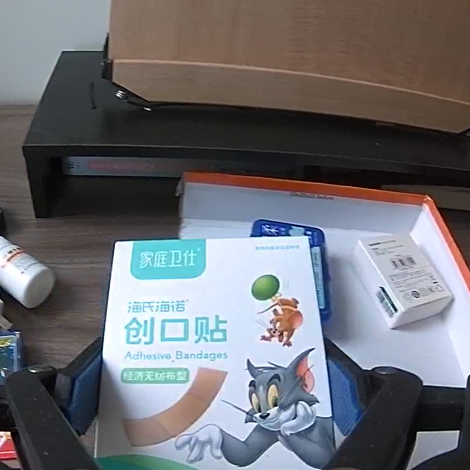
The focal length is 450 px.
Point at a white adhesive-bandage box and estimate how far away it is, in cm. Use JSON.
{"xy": [216, 346], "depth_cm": 12.9}
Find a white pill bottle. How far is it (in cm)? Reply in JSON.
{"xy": [19, 270], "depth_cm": 28.8}
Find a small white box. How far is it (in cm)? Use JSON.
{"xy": [406, 282], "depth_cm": 33.0}
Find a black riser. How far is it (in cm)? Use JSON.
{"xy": [264, 154], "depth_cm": 34.9}
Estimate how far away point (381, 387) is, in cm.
9.5
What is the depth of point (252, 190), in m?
0.369
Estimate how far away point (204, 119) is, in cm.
36.8
